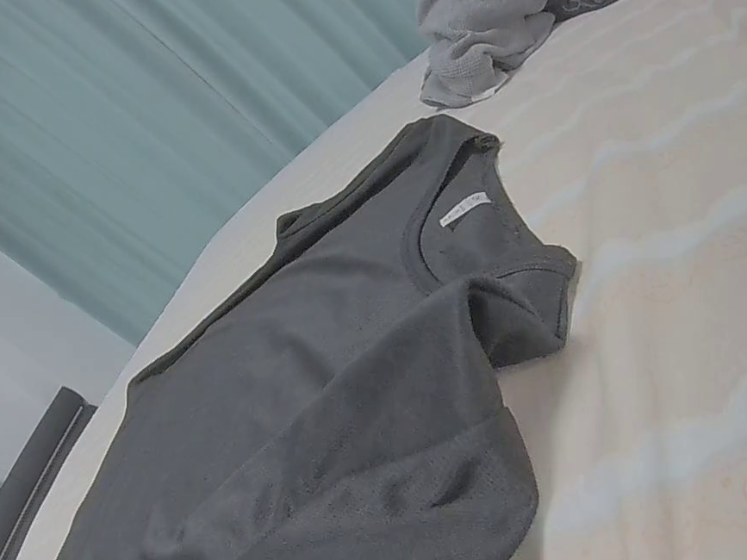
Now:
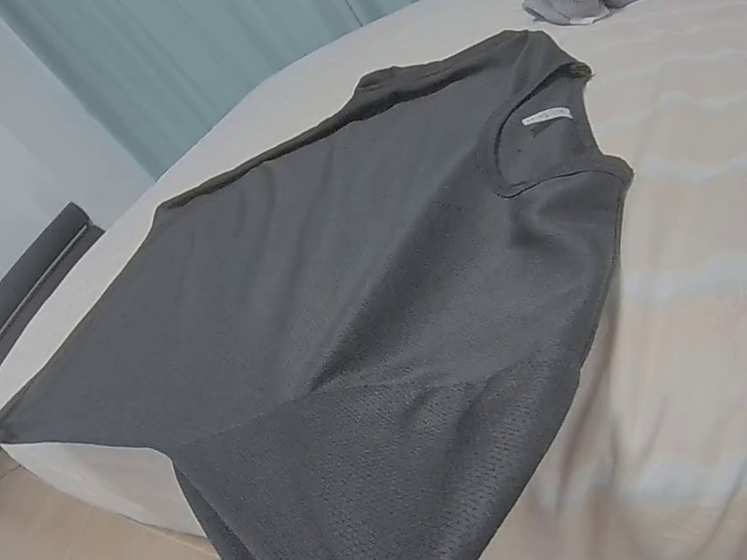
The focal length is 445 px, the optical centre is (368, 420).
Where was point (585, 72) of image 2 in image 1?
[493, 143]
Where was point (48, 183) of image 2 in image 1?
[37, 372]
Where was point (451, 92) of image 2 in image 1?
[367, 217]
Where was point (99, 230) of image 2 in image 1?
[93, 408]
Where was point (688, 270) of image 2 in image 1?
[712, 416]
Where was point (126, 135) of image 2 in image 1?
[102, 312]
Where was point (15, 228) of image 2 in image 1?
[14, 420]
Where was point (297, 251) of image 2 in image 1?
[234, 456]
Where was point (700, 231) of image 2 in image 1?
[710, 341]
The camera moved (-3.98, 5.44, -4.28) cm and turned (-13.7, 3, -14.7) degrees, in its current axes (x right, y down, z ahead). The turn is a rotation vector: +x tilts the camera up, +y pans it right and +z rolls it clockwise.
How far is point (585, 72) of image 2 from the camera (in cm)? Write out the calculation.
In image 1: (493, 143)
Lens distortion: too large to triangulate
Depth by eye ≈ 26.3 cm
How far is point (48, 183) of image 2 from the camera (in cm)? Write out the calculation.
In image 1: (37, 372)
Lens distortion: too large to triangulate
Depth by eye ≈ 189.9 cm
